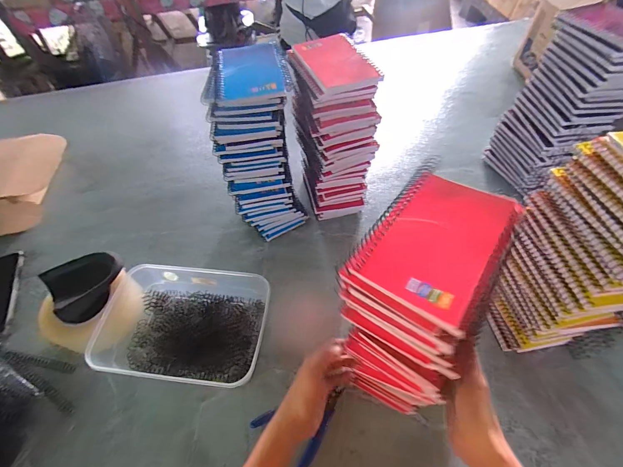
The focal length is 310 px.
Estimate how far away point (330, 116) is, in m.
0.475
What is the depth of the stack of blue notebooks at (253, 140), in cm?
52.4
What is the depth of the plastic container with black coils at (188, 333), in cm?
47.1
